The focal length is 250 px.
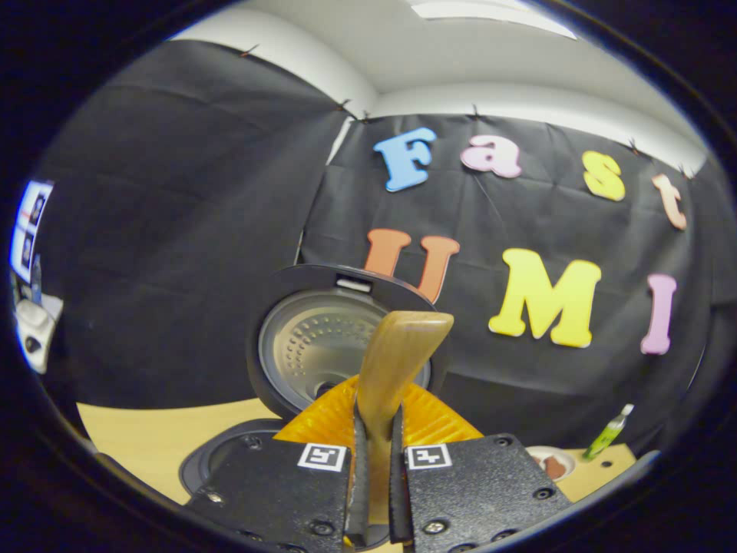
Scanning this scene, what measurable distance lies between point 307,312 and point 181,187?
801mm

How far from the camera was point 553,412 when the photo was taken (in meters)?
0.479

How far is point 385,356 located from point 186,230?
88.5 cm

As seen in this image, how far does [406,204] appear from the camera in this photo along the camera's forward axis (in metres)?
0.849

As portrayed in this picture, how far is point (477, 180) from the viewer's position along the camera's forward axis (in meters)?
0.789

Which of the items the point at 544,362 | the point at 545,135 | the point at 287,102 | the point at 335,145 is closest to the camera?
the point at 544,362

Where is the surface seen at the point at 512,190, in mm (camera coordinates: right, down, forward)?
(517, -354, 732)

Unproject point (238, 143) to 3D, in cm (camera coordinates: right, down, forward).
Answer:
(-51.0, -59.6, 73.5)

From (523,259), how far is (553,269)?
0.111 meters

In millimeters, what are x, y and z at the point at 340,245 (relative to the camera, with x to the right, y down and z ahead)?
(-100, -126, 872)

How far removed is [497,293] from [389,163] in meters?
0.695

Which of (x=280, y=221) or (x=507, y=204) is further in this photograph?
(x=280, y=221)

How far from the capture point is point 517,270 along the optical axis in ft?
2.231

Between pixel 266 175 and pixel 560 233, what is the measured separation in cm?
112.6

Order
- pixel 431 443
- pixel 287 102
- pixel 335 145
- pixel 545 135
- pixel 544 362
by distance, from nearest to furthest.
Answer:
pixel 431 443 → pixel 544 362 → pixel 545 135 → pixel 287 102 → pixel 335 145

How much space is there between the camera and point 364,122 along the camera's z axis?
1.034m

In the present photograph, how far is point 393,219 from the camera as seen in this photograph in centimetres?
84.6

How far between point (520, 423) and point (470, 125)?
131.9 centimetres

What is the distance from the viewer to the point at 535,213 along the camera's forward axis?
2.248 feet

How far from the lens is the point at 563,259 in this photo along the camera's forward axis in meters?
0.618

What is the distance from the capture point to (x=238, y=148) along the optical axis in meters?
0.744

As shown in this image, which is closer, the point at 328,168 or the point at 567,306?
the point at 567,306

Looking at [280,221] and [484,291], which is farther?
[280,221]
